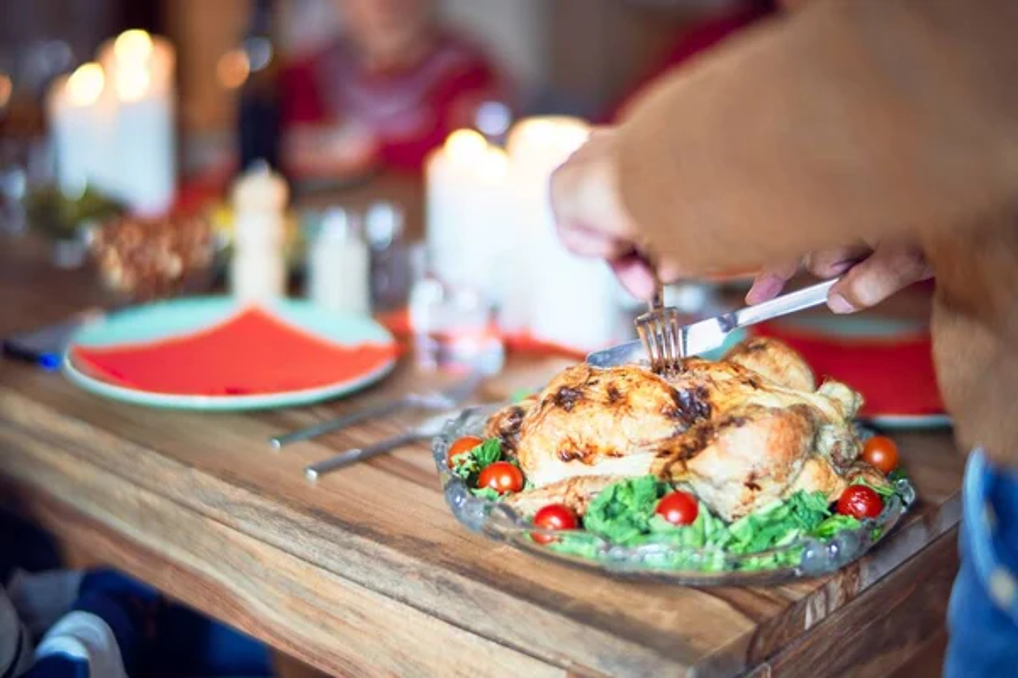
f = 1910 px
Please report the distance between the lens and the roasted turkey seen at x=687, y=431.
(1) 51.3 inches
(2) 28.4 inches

(1) 51.3 inches

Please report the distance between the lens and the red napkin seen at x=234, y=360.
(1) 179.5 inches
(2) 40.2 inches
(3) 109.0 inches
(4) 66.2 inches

(4) 66.2 inches

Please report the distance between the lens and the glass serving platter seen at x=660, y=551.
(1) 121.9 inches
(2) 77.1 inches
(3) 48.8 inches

(3) 48.8 inches

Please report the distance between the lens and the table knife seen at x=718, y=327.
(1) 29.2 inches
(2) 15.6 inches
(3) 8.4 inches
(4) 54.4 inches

(4) 54.4 inches

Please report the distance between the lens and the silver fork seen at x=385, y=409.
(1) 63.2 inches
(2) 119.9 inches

(1) 63.2 inches

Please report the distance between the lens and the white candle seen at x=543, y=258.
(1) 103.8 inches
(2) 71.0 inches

(2) 71.0 inches

